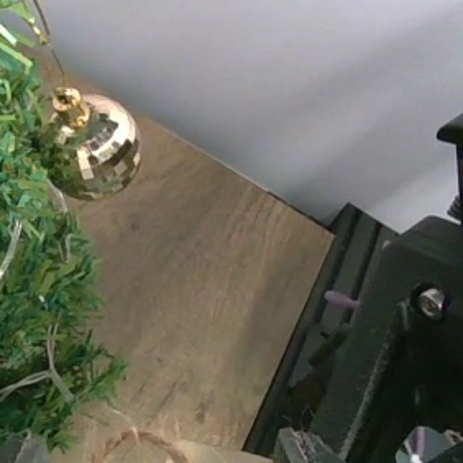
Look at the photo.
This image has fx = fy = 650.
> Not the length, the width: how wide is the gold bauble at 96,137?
It measures about 31 mm.
